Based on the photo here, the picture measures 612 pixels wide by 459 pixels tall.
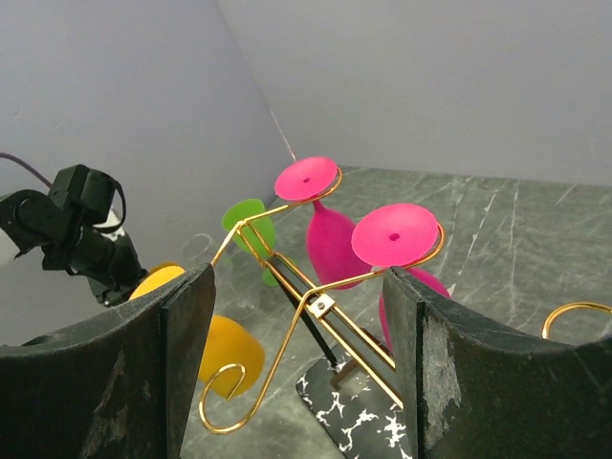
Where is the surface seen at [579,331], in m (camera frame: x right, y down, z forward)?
(0.352, 0.139, 0.493)

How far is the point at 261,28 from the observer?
0.788 metres

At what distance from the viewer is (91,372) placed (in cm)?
6.5

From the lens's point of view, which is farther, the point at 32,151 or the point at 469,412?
the point at 32,151

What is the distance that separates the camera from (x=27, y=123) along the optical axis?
577 millimetres

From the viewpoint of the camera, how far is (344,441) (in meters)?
0.481

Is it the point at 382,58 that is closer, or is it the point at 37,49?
the point at 37,49

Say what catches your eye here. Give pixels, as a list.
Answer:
- pink glasses (394, 235)

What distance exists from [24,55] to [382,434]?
742 millimetres

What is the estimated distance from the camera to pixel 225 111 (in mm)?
856

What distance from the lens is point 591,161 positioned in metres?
0.628

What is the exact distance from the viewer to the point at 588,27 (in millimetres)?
497

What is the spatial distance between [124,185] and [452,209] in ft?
2.063

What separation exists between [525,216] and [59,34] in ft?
2.723

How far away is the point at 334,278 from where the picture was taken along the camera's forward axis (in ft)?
1.639

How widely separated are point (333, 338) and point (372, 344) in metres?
0.355

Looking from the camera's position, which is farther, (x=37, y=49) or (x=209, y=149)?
(x=209, y=149)

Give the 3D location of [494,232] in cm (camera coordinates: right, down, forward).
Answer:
(31.8, 1.1, 65.5)
